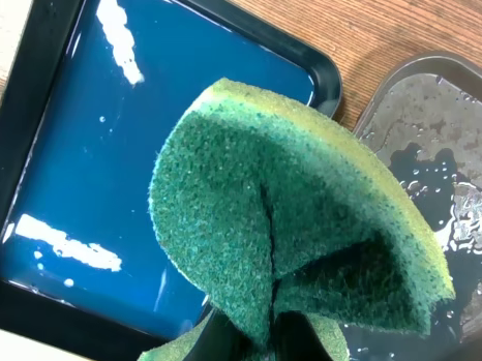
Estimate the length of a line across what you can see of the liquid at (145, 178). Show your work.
True size ≈ 25.1 cm
Edges: (91, 312), (210, 21)
Size in pixels = √((210 − 91)² + (312 − 21)²) = 314 px
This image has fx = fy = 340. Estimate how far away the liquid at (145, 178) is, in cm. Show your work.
Distance from the camera = focal length × true size / size in pixels = 340 × 25.1 / 314 = 27.2 cm
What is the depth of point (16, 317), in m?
0.254
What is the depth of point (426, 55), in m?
0.239
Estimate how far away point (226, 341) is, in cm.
6.4
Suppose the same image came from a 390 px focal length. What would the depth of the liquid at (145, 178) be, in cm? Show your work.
Distance from the camera = focal length × true size / size in pixels = 390 × 25.1 / 314 = 31.2 cm
